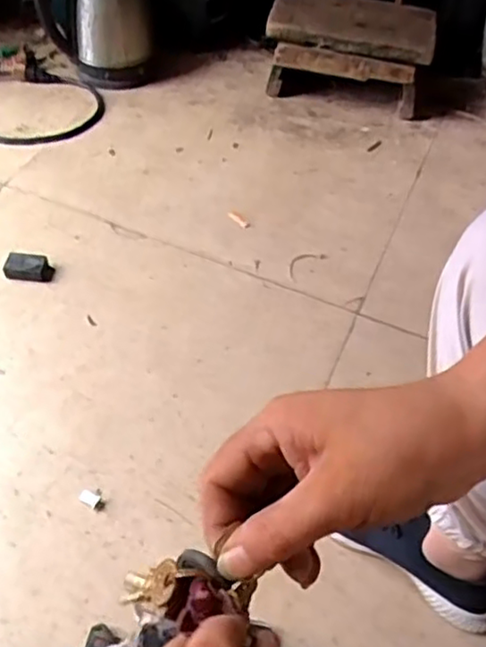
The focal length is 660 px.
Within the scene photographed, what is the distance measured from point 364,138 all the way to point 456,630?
0.829 metres

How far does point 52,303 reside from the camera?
90.0 centimetres

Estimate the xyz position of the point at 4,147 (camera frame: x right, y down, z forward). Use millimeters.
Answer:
(-397, -293, 1092)

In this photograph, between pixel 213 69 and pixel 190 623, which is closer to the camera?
pixel 190 623

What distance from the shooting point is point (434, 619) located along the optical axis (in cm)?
67.2

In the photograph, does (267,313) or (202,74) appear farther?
(202,74)

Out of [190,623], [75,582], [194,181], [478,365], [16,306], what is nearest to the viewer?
[190,623]

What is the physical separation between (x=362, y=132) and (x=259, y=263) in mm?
392

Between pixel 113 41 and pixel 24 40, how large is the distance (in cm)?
26.4

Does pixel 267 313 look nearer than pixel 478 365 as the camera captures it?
No

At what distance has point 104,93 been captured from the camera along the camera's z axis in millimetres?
1196

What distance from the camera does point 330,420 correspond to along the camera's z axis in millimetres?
265

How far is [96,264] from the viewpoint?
3.098ft

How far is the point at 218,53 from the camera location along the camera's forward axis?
4.221ft

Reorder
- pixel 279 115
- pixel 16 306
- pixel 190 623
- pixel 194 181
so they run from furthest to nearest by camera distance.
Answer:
1. pixel 279 115
2. pixel 194 181
3. pixel 16 306
4. pixel 190 623

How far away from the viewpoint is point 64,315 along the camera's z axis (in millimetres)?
888

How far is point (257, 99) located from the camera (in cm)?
122.0

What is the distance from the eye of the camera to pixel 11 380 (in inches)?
32.37

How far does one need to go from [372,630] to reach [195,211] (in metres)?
0.644

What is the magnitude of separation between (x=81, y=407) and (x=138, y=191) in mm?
392

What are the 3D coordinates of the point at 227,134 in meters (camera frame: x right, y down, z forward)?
(-0.027, -0.333, 1.155)

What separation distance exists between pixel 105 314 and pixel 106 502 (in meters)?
0.267

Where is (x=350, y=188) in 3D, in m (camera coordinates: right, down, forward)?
(0.180, -0.226, 1.094)
